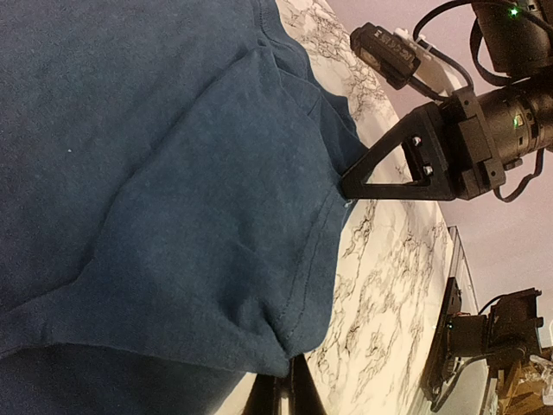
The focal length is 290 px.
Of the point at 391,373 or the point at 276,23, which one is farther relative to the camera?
the point at 391,373

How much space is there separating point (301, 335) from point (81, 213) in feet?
0.422

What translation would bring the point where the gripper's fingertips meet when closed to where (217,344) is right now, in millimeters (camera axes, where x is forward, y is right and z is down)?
(26, -30, 5)

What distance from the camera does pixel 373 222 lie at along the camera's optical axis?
265 millimetres

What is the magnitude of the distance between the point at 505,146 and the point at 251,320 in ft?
0.647

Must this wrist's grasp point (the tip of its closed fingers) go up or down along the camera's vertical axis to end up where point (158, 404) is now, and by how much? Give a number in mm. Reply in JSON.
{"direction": "down", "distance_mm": 34}

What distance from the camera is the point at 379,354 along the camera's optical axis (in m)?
0.235

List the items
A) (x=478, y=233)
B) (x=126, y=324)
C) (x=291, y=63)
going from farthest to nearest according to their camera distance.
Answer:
(x=478, y=233)
(x=291, y=63)
(x=126, y=324)

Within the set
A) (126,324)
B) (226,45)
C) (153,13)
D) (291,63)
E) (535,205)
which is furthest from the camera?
(535,205)

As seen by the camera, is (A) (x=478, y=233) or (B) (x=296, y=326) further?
(A) (x=478, y=233)

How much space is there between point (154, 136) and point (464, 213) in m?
0.516

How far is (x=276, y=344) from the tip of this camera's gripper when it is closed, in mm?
48

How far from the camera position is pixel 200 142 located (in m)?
0.145

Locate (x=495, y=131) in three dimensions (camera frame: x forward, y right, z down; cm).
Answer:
(15.6, 14.5, -5.5)

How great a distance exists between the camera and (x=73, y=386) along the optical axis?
8.5cm

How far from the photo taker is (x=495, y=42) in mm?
146

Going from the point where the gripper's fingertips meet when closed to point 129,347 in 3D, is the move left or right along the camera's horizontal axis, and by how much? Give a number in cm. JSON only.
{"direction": "left", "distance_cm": 6.3}

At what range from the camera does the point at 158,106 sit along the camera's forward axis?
5.57 inches

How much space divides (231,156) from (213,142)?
0.041 ft

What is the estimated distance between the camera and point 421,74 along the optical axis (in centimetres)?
17.7

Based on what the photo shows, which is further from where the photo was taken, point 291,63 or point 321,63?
point 321,63

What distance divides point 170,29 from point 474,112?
0.639 ft

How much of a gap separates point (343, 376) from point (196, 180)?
17.7cm

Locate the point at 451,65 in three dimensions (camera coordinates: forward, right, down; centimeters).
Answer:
(15.9, 11.6, -10.1)

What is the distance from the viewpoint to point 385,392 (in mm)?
232

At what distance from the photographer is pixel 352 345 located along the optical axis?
21.1 cm

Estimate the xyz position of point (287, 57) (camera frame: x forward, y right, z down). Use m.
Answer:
(0.203, 0.004, -0.120)
